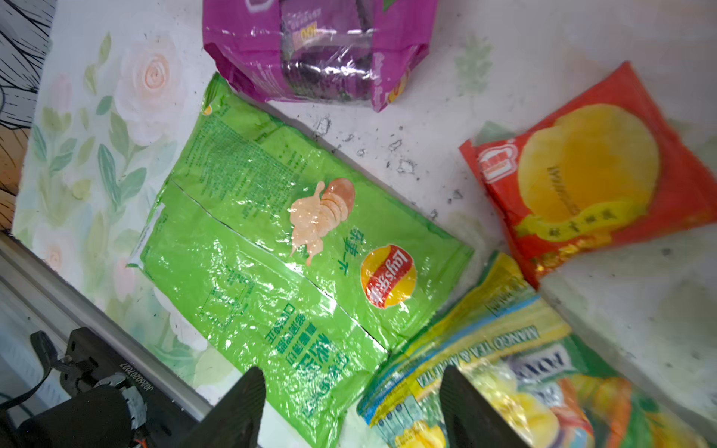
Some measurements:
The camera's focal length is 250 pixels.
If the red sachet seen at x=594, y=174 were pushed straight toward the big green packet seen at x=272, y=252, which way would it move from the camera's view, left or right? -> Left
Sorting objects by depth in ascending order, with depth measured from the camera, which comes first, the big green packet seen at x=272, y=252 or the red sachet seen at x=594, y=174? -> The red sachet
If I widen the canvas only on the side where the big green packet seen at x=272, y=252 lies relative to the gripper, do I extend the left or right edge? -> Left
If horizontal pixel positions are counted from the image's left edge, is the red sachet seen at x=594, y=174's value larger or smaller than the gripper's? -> Larger
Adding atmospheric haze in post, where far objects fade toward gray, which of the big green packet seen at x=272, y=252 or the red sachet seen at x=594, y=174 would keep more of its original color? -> The red sachet
